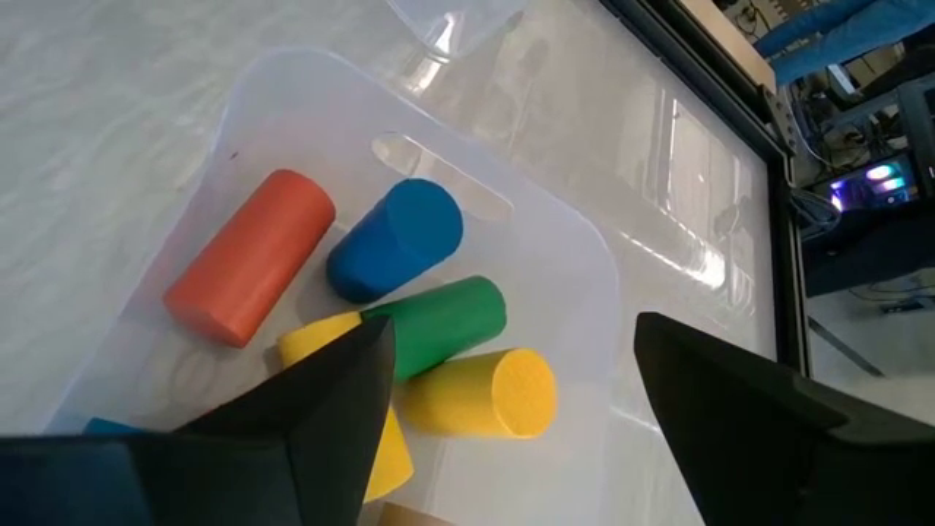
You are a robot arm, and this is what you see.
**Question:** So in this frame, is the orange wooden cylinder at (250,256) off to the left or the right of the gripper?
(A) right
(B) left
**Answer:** (B) left

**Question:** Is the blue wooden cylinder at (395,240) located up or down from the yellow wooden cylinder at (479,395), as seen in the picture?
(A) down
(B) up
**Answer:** (B) up

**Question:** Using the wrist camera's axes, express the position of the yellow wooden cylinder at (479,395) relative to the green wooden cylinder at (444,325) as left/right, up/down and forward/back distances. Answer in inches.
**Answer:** right: 0.5 inches; down: 0.8 inches; back: 1.2 inches

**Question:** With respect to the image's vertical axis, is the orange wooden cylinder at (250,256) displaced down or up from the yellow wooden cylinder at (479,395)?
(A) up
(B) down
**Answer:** (A) up

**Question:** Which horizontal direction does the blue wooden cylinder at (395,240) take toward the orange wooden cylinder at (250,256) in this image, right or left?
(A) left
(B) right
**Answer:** (A) left

